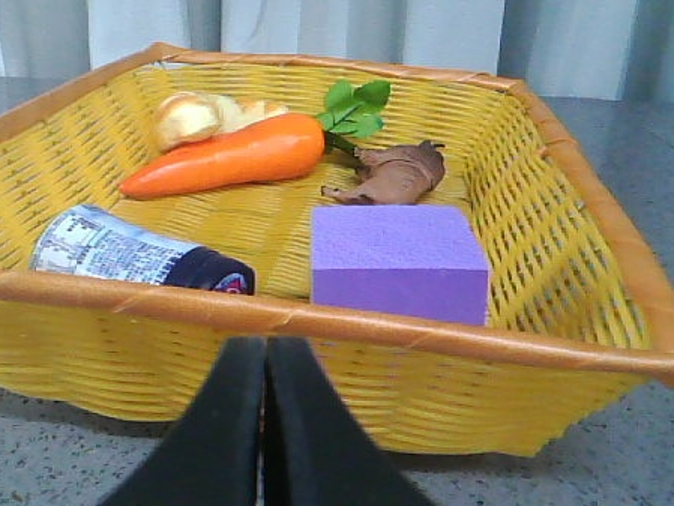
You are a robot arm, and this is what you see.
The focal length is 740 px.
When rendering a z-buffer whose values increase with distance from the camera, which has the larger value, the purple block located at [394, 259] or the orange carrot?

The orange carrot.

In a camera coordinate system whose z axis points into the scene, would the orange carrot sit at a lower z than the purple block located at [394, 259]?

No.

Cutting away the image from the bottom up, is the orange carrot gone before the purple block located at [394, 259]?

No.

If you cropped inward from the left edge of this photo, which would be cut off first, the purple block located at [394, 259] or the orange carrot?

The orange carrot.

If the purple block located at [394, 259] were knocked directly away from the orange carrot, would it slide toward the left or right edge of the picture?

Right.

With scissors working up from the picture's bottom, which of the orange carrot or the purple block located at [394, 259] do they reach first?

The purple block.

